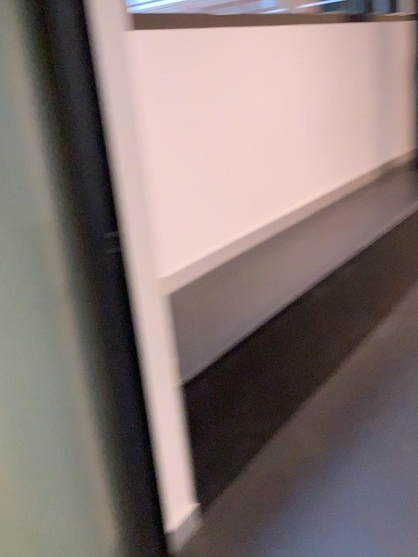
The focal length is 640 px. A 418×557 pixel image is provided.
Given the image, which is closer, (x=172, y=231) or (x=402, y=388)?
(x=402, y=388)

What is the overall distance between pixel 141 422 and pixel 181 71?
1672 millimetres

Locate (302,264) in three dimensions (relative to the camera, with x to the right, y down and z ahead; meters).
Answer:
(0.44, -0.07, 3.03)

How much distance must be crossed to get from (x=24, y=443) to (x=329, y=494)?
1.09 meters

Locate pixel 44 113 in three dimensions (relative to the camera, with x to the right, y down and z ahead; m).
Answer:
(-0.34, -0.35, 1.33)

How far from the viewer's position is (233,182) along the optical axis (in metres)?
3.36

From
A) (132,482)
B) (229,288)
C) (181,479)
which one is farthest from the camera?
(229,288)

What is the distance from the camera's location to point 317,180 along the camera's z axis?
4250 mm

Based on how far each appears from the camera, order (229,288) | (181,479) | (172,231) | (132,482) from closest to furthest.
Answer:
(132,482) → (181,479) → (229,288) → (172,231)

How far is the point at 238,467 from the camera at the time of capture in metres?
2.32

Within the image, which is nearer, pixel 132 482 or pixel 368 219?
pixel 132 482

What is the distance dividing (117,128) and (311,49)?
2.02 m

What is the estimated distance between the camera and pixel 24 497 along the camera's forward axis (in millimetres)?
1506

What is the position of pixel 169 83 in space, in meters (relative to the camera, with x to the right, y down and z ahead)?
(-0.17, -0.86, 2.82)

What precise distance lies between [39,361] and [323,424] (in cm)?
139

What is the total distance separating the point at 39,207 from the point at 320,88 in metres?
3.13

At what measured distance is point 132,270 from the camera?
8.67ft

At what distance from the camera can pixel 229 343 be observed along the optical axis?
231 centimetres

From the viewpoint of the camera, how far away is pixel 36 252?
1464mm

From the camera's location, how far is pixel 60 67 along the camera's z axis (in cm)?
141

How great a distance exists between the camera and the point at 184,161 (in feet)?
9.73

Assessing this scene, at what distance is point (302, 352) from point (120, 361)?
1307 millimetres
